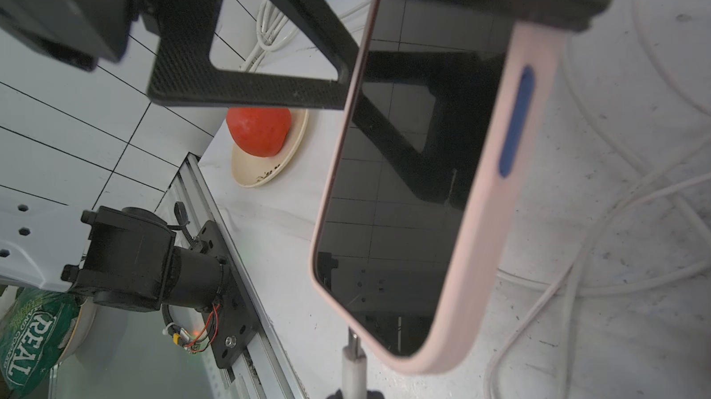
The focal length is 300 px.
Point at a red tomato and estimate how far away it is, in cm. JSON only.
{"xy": [257, 127], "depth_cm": 35.4}
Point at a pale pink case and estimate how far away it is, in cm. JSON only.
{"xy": [536, 46], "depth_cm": 5.2}
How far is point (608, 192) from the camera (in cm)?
18.0
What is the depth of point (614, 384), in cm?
15.5
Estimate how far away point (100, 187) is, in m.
0.533
